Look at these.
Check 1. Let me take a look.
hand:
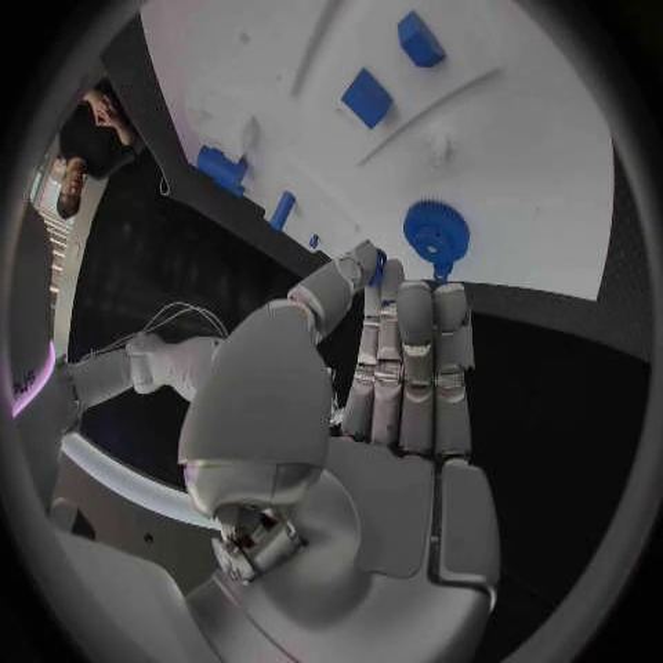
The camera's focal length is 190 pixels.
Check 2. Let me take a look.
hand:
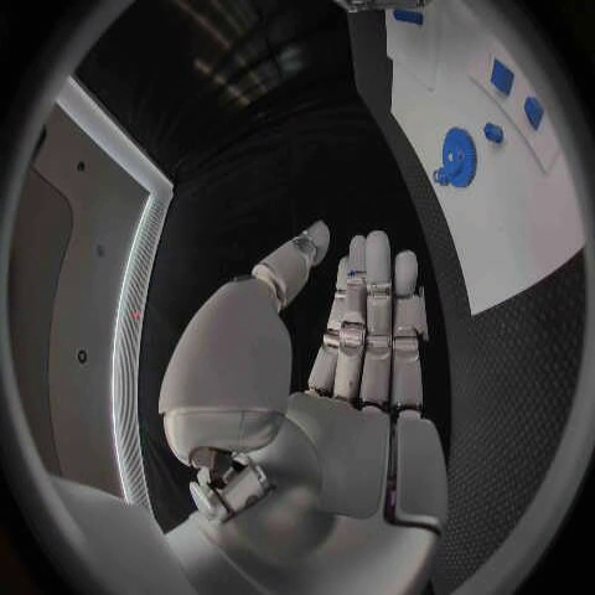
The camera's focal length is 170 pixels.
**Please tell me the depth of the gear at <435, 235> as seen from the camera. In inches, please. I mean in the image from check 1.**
5.2

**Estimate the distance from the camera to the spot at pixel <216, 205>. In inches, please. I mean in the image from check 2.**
39.9

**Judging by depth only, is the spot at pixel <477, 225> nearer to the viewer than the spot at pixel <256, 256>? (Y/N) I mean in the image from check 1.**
Y

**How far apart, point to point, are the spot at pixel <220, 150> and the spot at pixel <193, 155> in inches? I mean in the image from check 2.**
13.4

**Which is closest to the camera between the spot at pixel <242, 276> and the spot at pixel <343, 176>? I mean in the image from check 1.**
spot at pixel <343, 176>

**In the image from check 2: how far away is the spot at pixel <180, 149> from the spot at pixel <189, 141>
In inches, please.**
5.4

